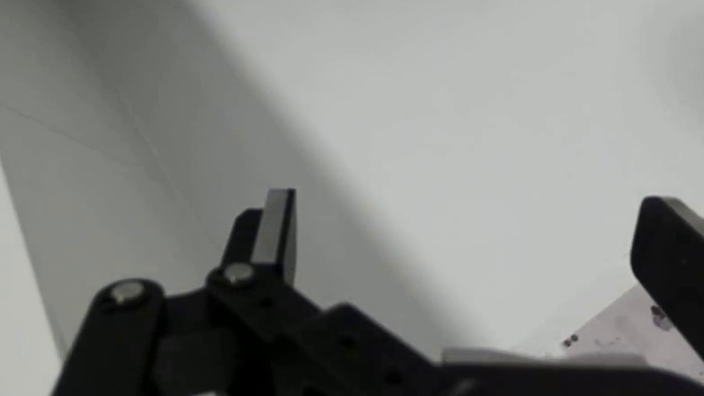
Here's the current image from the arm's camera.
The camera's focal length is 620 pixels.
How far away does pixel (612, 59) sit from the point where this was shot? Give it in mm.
634
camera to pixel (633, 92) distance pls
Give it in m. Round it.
0.62
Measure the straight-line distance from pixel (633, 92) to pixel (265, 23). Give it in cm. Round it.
49
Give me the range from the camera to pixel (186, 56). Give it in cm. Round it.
89
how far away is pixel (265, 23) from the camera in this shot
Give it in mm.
853
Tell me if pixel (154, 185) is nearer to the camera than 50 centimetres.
No.
